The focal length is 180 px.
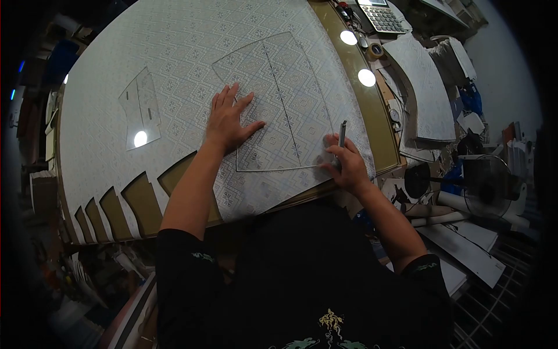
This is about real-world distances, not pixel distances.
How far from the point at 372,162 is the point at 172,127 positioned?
1.824 feet

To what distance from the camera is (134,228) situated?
1.447ft

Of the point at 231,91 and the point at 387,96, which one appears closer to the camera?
the point at 231,91

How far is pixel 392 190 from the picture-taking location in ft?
4.41

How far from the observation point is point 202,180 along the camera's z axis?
335mm

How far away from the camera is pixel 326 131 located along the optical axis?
425mm

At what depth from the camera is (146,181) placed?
43.9 cm

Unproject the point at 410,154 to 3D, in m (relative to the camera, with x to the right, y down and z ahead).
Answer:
(0.424, -0.050, 0.446)

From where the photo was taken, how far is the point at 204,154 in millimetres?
355

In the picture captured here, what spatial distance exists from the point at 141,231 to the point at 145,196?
134mm

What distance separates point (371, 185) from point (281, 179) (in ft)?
0.73

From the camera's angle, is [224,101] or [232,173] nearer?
[224,101]

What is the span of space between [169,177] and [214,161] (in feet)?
0.62

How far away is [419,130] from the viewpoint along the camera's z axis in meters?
0.39

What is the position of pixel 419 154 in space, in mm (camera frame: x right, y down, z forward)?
(468, -50, 445)

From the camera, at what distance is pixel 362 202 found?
38.2cm

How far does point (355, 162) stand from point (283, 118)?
20.2cm

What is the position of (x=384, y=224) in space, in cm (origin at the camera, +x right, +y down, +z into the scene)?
(23.7, 11.9, 32.5)

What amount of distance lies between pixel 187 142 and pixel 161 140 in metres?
0.09

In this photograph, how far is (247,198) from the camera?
17.20 inches
